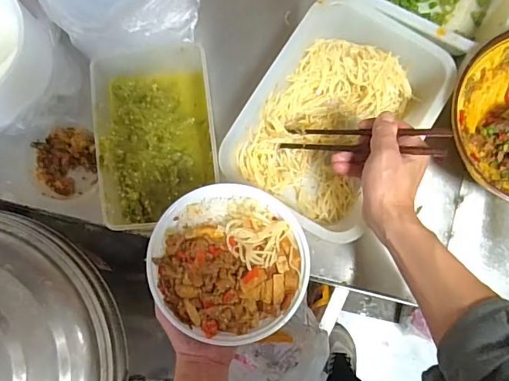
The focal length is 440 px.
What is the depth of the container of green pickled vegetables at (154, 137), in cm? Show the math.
Opposite edges: (132, 52), (152, 228)
True size ≈ 23.4 cm
Apparent size = √((152 - 132)² + (228 - 52)²) = 177 px
Distance = focal length × true size / apparent size = 440 × 23.4 / 177 = 58.2 cm
